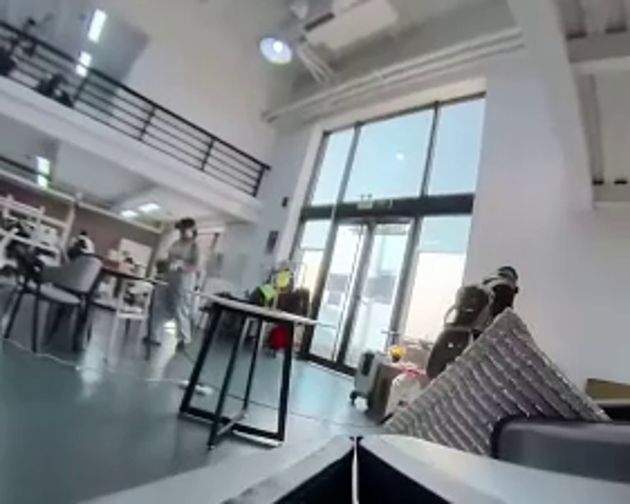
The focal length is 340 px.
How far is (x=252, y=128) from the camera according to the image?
7040 mm

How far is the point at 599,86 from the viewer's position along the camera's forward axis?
67.47 inches

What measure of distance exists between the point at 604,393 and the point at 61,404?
158.08 inches

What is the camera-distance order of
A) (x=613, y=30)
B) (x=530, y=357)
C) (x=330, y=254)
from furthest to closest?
(x=330, y=254)
(x=613, y=30)
(x=530, y=357)

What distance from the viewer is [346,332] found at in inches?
193.99

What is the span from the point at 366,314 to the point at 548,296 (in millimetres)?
2516

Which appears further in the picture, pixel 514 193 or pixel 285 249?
pixel 285 249

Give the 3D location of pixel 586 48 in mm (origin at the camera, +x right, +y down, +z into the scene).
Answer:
(1510, -1200, 1408)

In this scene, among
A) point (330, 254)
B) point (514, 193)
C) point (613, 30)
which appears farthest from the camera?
point (330, 254)

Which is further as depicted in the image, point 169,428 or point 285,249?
point 285,249

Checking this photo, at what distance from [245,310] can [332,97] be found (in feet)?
17.613

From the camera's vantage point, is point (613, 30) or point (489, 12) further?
point (489, 12)

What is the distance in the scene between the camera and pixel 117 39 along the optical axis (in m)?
5.322

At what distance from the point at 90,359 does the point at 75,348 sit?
10.45 inches

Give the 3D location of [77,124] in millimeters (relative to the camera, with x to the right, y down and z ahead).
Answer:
(-3699, -1979, 4596)

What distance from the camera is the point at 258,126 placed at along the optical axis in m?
7.136

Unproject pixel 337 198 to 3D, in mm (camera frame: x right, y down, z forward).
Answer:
(387, -956, 5919)

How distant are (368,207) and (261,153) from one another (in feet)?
10.288

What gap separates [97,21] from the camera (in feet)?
16.281

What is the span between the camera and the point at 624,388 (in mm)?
2147

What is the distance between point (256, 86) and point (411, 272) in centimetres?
522.7

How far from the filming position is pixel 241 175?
696.8 centimetres

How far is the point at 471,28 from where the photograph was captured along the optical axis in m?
4.060
